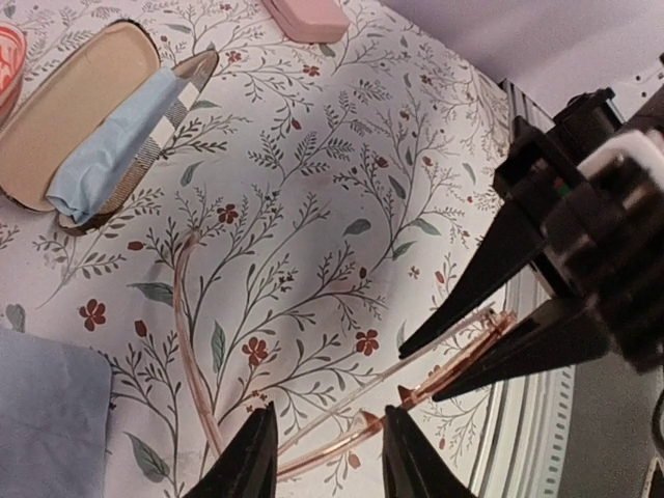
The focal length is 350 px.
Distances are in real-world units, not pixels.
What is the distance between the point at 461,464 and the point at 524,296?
173 mm

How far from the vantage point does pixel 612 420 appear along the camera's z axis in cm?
30.3

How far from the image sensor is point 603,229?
0.137 feet

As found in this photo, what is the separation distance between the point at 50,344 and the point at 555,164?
0.25 m

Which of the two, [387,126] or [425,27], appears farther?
[425,27]

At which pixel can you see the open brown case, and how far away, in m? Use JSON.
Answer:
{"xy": [73, 93], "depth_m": 0.175}

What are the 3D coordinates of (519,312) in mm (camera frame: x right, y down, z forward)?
(178, 64, 295)

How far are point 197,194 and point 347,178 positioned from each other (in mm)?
115

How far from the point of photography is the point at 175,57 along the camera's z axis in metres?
0.26

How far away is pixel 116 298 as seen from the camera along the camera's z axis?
0.17 metres

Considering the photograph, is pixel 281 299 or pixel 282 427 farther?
pixel 281 299

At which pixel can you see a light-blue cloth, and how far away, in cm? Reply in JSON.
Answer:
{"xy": [114, 135], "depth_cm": 18.9}

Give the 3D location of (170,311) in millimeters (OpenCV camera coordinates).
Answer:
(-89, 38, 183)

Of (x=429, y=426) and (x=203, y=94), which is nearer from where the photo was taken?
(x=429, y=426)

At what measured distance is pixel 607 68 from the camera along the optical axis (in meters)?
0.43

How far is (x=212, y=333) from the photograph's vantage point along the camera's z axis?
188 millimetres

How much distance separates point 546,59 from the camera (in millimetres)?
467

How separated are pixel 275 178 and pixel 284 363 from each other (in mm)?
126

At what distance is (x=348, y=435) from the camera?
0.19 meters
